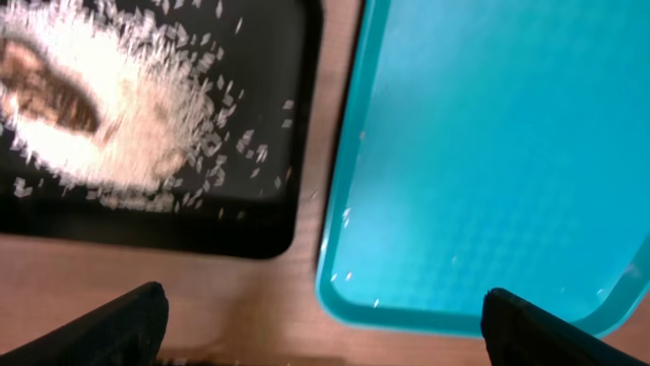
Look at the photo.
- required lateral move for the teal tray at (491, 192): Right
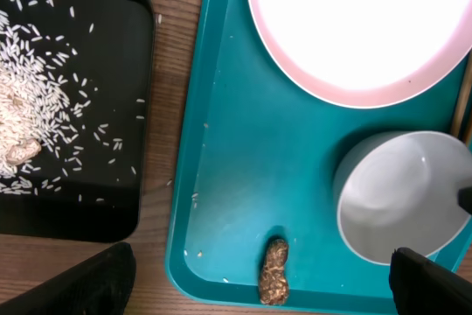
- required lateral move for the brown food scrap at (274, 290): Right
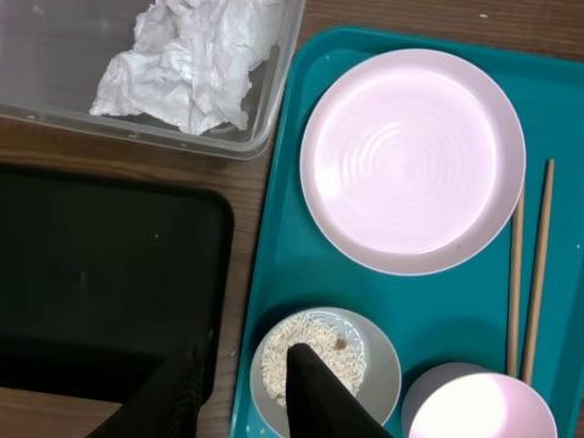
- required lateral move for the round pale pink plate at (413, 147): Right
